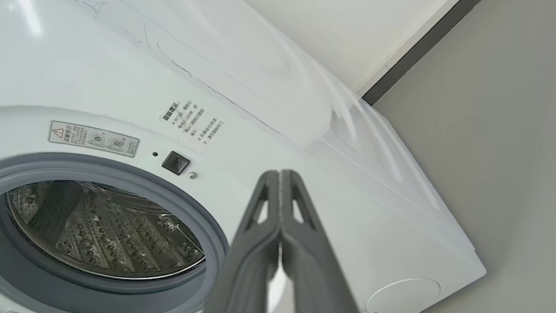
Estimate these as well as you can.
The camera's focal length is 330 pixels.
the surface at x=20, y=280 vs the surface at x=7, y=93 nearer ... the surface at x=7, y=93
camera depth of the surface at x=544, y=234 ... 467 millimetres
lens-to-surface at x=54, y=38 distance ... 254 millimetres
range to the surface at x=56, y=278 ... 523 millimetres
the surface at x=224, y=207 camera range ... 394 millimetres
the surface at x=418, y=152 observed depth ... 752 millimetres
